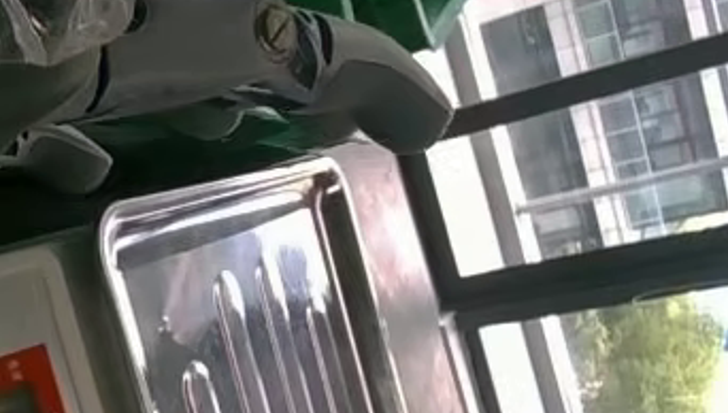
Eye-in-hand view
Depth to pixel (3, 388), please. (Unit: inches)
Around 11 in.
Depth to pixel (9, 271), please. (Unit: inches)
Around 11 in.
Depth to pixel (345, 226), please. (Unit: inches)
Around 20 in.
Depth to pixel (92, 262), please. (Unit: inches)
Around 12 in.
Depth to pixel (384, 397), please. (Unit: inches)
Around 19 in.
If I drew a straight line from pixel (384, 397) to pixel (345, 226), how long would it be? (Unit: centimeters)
Around 9 cm.
